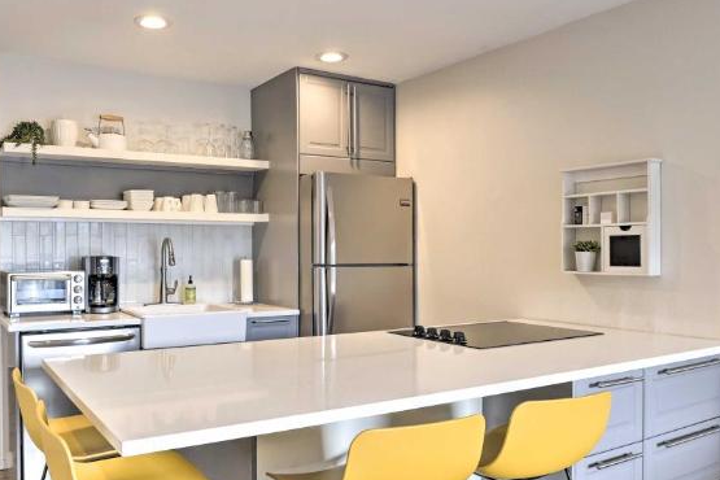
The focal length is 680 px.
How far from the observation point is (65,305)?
3656 mm

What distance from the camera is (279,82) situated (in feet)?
14.0

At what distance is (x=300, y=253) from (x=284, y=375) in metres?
2.15

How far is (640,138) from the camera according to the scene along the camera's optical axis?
3.17m

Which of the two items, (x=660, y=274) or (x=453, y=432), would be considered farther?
(x=660, y=274)

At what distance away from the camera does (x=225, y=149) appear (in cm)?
427

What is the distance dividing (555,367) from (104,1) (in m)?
2.38

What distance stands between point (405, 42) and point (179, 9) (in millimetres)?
1201

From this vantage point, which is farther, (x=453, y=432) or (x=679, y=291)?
(x=679, y=291)

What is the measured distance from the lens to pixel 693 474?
8.77 feet

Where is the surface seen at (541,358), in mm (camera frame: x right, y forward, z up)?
(599, 2367, -401)

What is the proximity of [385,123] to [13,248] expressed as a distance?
8.01 ft

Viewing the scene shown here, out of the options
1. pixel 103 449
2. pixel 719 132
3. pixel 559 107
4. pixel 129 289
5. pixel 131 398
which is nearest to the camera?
pixel 131 398

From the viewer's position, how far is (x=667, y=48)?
307cm

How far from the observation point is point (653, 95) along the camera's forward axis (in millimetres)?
3117

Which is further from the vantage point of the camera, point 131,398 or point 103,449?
point 103,449

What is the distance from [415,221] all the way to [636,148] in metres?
1.52

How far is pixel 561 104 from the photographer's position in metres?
3.48

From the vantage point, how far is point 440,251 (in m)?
4.21

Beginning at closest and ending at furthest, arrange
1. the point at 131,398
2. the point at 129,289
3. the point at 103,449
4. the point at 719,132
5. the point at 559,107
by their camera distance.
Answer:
the point at 131,398 < the point at 103,449 < the point at 719,132 < the point at 559,107 < the point at 129,289

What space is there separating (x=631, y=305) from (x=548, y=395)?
1151mm

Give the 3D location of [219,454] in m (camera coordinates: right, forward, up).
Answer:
(-0.43, 2.01, -0.65)

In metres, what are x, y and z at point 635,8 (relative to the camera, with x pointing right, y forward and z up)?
(1.20, 3.19, 1.02)
